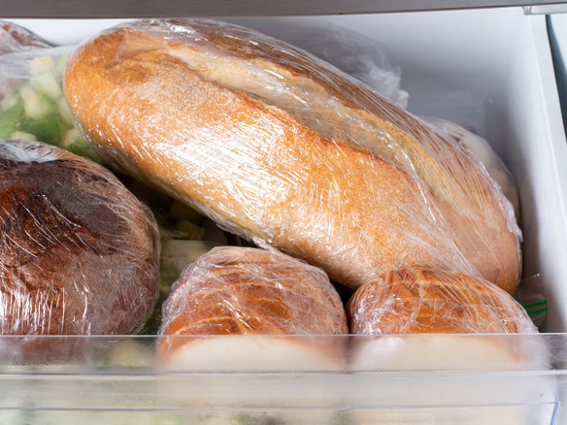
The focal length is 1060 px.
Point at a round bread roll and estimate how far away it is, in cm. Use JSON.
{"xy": [23, 246], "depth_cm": 56.8}
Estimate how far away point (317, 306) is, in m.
0.568
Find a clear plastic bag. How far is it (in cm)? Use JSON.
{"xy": [13, 97], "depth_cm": 70.7}
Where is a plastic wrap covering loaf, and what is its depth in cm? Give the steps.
Pixel: (288, 151)
Edge pixels: (71, 58), (517, 252)
Span in pixels = √((517 - 71)² + (252 - 58)²) = 486 px
Actual span ≈ 28.1 cm
Depth = focal length · actual span / span in pixels = 1060 · 28.1 / 486 = 61.3 cm
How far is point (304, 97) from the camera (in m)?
0.615
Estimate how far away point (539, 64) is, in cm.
67.8
